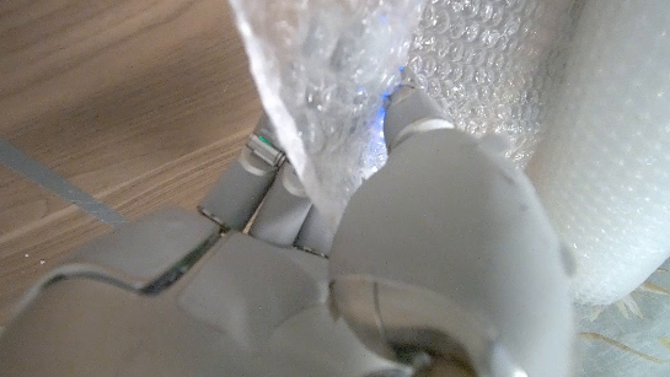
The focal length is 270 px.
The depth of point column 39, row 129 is 201 mm.
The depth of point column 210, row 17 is 196 mm.
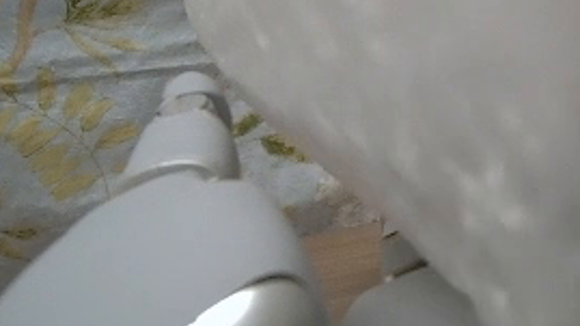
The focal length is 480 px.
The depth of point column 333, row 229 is 494 mm.
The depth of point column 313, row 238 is 486 mm.
